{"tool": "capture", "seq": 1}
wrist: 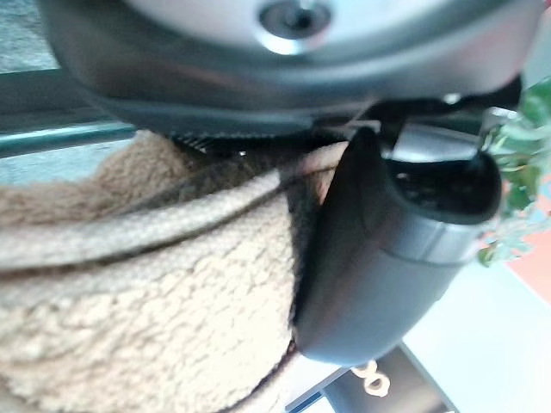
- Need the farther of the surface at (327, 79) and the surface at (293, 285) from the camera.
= surface at (293, 285)
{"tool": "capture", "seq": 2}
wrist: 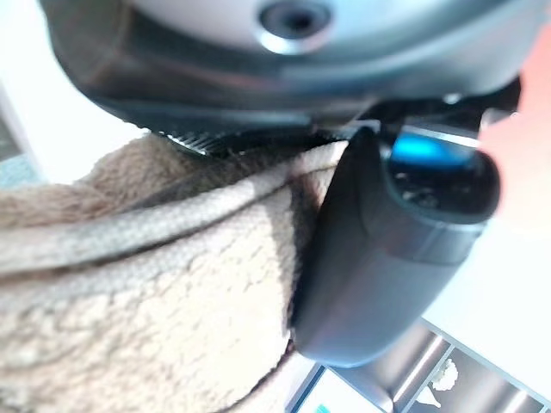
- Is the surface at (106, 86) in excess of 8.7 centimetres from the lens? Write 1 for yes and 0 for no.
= 0
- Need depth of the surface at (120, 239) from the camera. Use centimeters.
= 5.1
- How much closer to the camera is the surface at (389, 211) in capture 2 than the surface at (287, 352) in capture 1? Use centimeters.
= 3.2
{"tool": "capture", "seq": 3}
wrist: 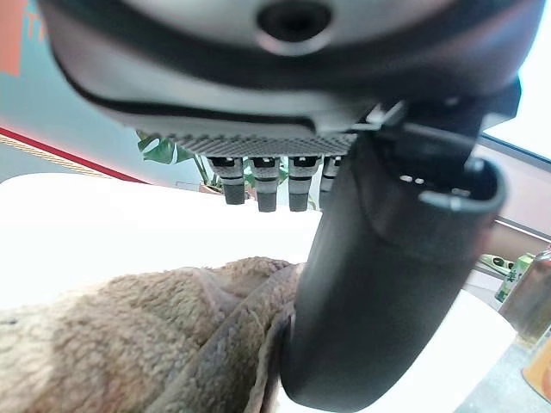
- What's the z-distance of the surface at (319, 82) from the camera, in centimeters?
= 4.7
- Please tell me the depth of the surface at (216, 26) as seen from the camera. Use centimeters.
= 4.0
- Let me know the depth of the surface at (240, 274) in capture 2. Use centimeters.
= 6.7
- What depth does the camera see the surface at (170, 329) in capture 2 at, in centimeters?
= 6.1
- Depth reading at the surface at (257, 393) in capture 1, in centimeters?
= 8.1
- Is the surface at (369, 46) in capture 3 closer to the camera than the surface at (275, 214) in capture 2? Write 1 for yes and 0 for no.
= 1
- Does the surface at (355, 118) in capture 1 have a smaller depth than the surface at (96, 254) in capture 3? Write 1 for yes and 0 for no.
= 1
